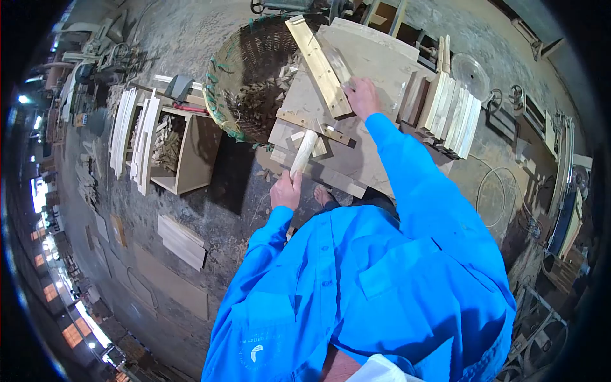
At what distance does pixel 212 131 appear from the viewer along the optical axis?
1326mm

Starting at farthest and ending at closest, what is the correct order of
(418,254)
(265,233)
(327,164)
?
(327,164) > (265,233) > (418,254)

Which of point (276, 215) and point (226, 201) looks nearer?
point (276, 215)

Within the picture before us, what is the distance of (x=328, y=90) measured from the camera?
21.57 inches

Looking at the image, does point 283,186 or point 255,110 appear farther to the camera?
point 255,110

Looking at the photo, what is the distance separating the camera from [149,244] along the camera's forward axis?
1917mm

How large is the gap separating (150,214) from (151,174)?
3.177ft

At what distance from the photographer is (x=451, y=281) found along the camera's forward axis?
6.33 inches

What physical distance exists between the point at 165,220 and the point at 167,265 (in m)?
0.680

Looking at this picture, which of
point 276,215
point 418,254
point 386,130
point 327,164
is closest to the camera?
point 418,254

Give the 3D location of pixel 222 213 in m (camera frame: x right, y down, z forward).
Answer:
(-0.757, 0.191, 1.639)

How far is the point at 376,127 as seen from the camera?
445mm

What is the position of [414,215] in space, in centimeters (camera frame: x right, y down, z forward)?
(19.3, 4.2, 31.3)

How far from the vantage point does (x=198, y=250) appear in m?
1.787

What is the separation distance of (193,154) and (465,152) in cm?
164.9

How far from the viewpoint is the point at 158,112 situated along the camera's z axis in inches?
38.86

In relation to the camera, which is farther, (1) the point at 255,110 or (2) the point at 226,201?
(2) the point at 226,201

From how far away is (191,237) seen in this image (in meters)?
1.775

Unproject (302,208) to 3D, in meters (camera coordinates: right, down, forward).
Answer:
(-0.032, 0.124, 1.519)

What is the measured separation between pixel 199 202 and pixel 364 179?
5.251 feet

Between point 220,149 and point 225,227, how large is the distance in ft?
2.291

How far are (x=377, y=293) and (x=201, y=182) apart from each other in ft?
5.350

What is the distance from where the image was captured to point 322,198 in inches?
56.81
